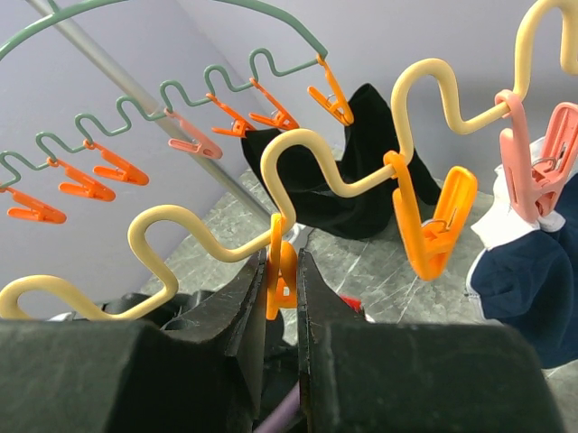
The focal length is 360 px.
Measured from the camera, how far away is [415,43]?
14.51 inches

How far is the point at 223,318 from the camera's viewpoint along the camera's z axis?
0.08 metres

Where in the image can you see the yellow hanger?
[432,65]

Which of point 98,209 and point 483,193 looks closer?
point 483,193

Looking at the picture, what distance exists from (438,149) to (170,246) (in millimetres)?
660

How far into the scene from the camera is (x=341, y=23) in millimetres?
427

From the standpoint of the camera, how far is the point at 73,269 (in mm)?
781

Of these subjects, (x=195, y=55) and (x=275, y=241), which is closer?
(x=275, y=241)

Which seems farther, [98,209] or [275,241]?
[98,209]

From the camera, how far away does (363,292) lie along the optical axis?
502mm

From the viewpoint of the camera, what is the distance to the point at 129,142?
75.9cm

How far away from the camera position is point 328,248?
58.8 cm

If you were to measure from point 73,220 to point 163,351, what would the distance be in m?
0.84

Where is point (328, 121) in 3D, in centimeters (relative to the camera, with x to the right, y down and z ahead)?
(6.2, -17.8, 67.8)

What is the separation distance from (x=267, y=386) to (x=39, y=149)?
666 mm

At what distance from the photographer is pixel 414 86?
42.1 cm

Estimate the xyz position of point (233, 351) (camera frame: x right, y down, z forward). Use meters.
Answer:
(-0.012, 0.027, 0.069)

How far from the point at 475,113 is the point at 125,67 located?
2.155 ft
